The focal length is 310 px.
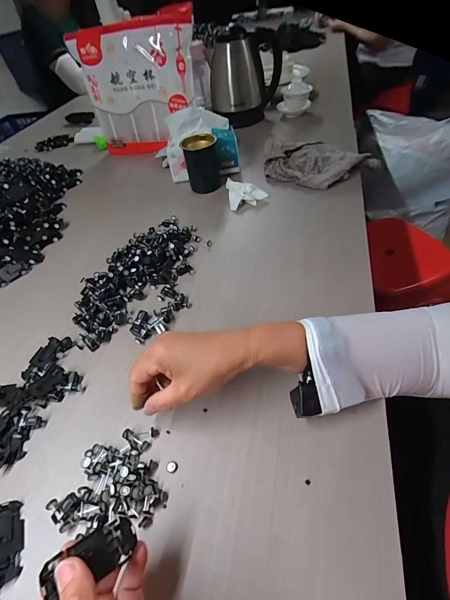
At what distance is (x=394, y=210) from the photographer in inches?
42.82

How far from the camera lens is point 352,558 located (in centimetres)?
25.5

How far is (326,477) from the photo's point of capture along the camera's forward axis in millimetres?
294

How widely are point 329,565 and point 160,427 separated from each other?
20.1 centimetres

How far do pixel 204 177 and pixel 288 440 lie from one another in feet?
1.89

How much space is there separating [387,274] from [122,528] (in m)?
0.78

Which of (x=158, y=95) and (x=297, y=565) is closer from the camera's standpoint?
(x=297, y=565)

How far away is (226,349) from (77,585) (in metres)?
0.19

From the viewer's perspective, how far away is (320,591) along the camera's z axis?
0.806ft

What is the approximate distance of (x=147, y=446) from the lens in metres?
0.34

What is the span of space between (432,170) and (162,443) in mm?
1148

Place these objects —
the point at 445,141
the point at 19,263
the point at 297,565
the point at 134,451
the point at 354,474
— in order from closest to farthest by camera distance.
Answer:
the point at 297,565
the point at 354,474
the point at 134,451
the point at 19,263
the point at 445,141

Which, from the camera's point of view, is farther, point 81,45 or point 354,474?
point 81,45

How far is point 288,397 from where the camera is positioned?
1.104 feet

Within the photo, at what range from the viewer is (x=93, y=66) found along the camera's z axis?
2.470 ft

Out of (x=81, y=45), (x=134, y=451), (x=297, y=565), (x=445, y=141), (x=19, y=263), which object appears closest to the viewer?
(x=297, y=565)

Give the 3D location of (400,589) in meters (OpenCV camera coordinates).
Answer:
(0.137, 0.226, 0.239)

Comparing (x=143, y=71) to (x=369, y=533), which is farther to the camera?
(x=143, y=71)

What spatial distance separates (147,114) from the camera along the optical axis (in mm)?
820

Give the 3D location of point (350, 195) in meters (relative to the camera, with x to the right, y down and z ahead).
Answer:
(0.260, -0.217, 0.633)

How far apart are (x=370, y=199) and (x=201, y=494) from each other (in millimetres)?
1079

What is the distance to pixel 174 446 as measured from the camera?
33.2 centimetres

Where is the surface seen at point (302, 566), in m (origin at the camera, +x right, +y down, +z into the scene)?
(0.065, 0.224, 0.257)
